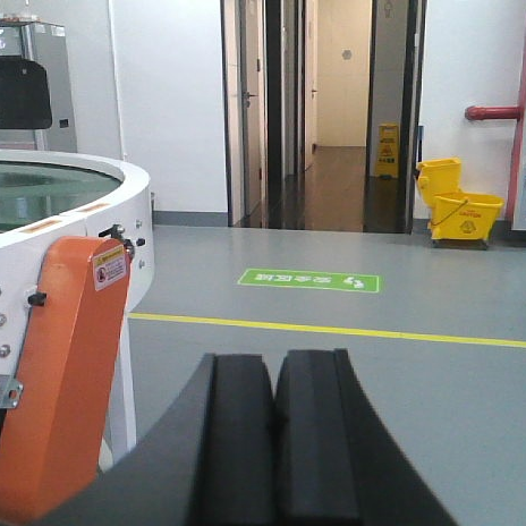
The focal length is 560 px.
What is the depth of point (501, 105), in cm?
359.5
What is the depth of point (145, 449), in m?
0.088
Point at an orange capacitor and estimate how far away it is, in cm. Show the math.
Position in the image: (45, 459)
Edge pixels: (17, 371), (108, 393)
Size in pixels = √((108 − 17)² + (393 − 371)²) = 94 px
Real size ≈ 14.1 cm
Depth = focal length × real size / size in pixels = 560 × 14.1 / 94 = 84.0 cm
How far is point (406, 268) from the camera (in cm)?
319.3
